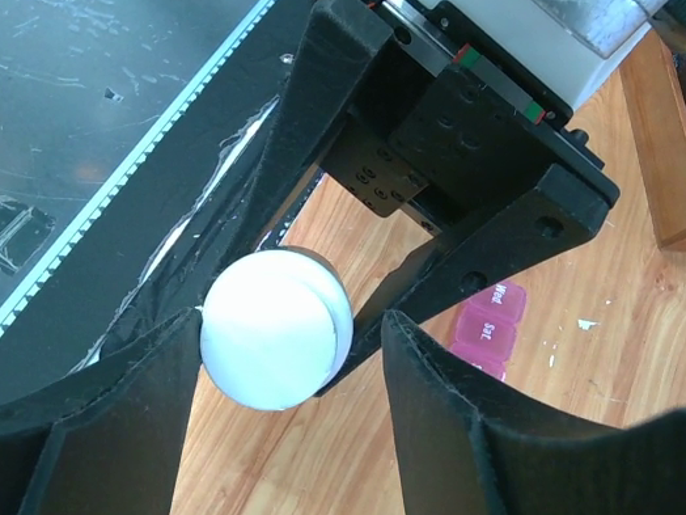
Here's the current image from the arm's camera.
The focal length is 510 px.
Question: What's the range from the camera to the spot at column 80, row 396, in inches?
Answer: 3.3 in

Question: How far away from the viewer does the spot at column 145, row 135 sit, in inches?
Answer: 14.6 in

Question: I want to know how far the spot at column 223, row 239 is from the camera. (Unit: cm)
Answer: 35.8 cm

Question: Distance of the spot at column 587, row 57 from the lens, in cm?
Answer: 13.0 cm

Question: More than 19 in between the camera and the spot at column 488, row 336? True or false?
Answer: False

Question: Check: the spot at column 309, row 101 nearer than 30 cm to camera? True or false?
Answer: True

